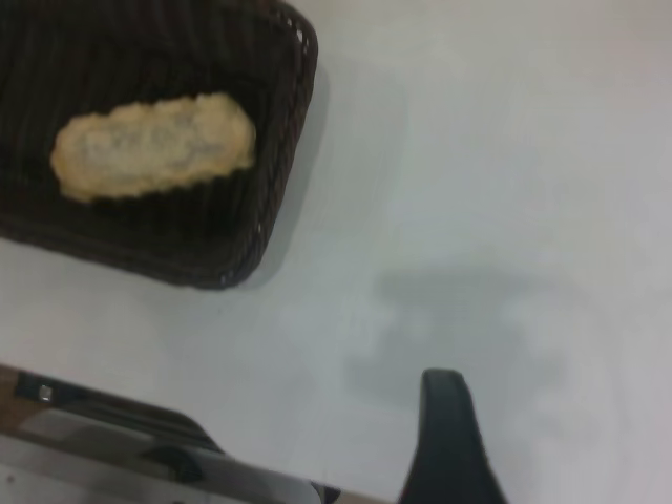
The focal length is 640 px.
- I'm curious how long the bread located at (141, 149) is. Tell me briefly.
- Probably 15.1 cm.
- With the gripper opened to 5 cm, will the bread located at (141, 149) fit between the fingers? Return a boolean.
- False
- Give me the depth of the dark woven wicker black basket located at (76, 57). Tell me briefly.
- Maybe 51.6 cm.
